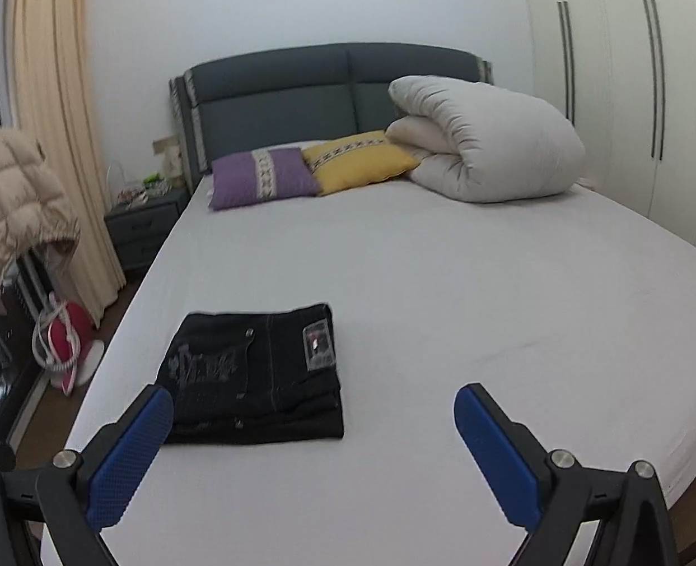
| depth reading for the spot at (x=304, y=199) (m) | 1.23 |
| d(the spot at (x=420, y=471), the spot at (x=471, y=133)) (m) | 0.96 |
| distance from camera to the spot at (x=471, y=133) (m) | 0.95 |
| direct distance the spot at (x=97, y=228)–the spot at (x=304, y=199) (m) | 1.28 |
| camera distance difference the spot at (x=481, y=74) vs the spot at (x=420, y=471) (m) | 1.56 |
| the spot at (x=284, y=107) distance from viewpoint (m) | 1.78 |
